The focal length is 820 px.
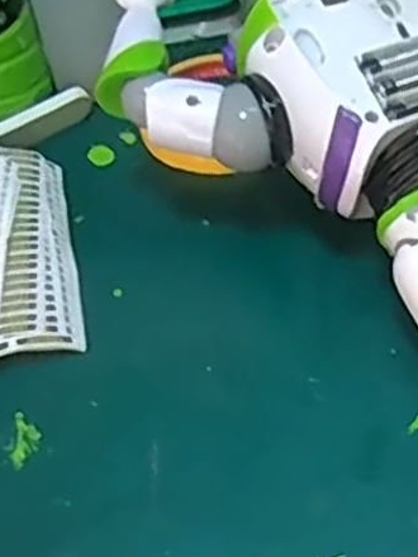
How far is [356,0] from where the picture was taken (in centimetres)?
36.8

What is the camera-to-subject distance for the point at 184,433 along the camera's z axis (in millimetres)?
350

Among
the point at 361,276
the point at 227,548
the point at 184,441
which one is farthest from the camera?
the point at 361,276

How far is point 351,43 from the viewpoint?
14.11 inches

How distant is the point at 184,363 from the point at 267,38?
0.472 feet

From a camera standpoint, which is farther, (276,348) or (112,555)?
(276,348)

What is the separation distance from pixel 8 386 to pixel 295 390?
128 millimetres

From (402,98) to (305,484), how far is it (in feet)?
0.540

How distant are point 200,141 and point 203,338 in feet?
0.286

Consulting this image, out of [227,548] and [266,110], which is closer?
[227,548]

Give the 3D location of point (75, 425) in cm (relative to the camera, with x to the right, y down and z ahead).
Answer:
(-5.8, 6.5, 35.9)

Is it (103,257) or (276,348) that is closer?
(276,348)

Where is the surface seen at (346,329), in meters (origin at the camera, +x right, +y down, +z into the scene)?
(0.064, 0.024, 0.378)

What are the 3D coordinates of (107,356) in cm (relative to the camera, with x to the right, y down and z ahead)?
(-4.7, 3.6, 38.0)

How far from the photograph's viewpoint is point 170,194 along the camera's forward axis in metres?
0.449

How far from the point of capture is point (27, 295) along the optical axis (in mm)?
387

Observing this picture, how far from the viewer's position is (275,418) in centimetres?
35.1

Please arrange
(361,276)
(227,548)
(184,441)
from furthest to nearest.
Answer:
(361,276) > (184,441) > (227,548)

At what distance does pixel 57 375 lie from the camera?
1.228 ft

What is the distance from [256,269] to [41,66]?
0.544ft

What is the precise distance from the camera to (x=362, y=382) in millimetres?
359

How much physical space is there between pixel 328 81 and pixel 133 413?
0.162 m

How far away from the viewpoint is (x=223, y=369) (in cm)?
36.9
